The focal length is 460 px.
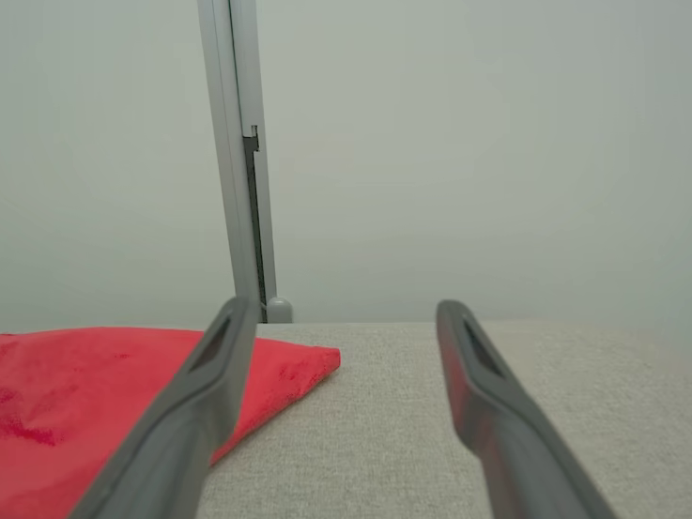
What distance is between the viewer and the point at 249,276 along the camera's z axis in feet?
2.34

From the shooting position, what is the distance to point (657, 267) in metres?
0.68

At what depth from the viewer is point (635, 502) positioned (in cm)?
23.2

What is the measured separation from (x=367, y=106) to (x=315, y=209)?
15.9 cm

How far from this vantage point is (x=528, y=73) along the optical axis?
0.59 metres

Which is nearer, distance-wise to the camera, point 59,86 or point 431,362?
point 431,362

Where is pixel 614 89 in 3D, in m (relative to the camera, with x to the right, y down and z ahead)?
(0.343, -0.218, 0.588)

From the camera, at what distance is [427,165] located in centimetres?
63.8

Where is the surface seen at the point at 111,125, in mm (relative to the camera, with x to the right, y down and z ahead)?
(-316, -181, 627)

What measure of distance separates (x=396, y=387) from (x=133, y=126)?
0.52 m

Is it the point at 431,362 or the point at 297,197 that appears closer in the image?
the point at 431,362

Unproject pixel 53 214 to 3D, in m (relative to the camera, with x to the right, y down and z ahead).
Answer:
(-0.430, -0.066, 0.675)

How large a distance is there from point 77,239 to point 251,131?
1.028ft

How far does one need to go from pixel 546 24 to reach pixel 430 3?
14.5 centimetres

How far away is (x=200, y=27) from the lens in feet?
1.91

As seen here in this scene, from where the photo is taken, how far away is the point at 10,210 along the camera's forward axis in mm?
674

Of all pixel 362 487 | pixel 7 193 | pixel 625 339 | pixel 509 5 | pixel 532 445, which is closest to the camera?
pixel 532 445

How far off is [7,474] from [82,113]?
0.53 metres

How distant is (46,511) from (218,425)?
16.8 centimetres

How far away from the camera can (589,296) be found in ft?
2.30

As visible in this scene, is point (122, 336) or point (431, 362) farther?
point (431, 362)

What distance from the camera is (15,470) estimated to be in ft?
0.77

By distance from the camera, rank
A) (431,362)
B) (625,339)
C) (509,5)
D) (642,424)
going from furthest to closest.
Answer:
(509,5) > (625,339) > (431,362) > (642,424)
